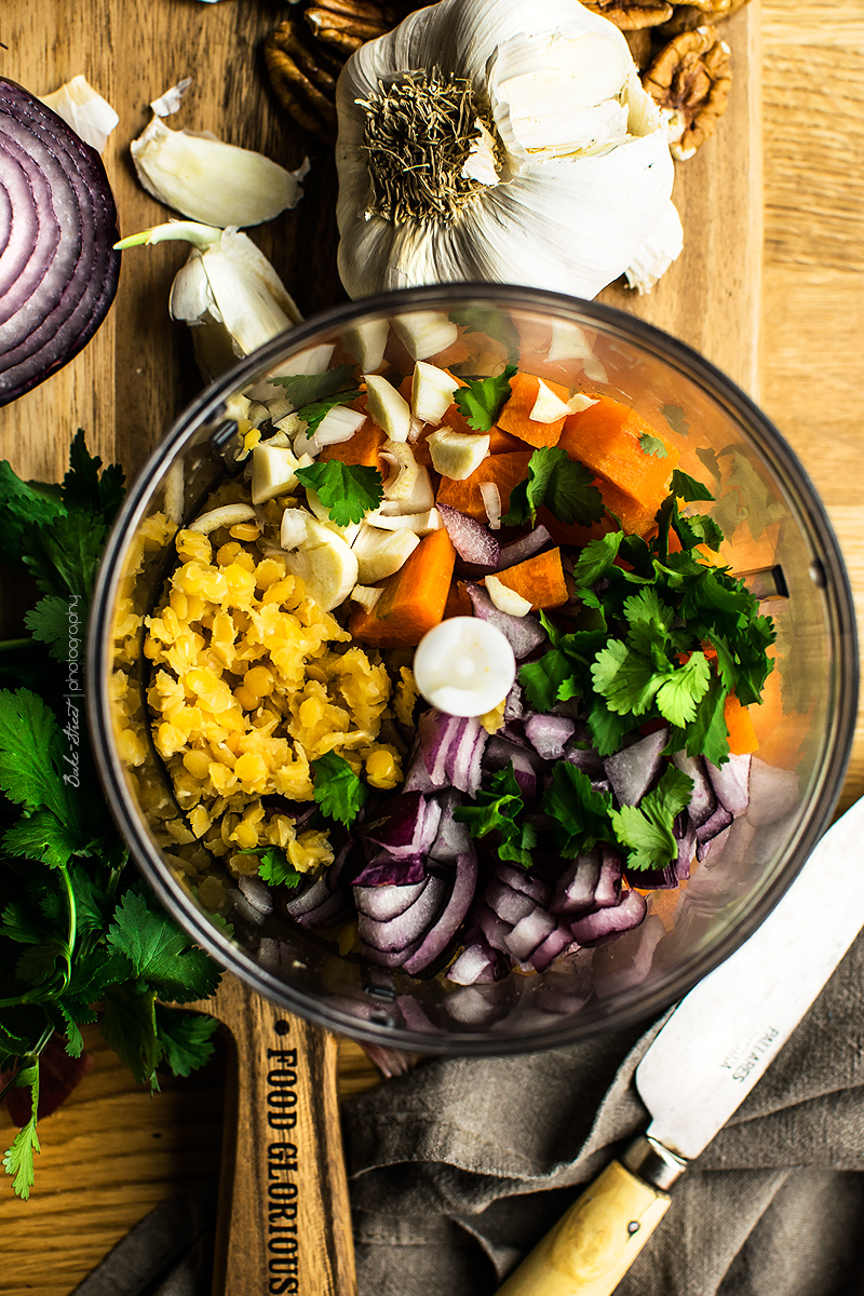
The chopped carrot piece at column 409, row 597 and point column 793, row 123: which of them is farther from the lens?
point column 793, row 123
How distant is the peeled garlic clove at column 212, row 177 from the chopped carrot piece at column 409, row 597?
109 mm
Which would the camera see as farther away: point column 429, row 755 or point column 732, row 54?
point column 732, row 54
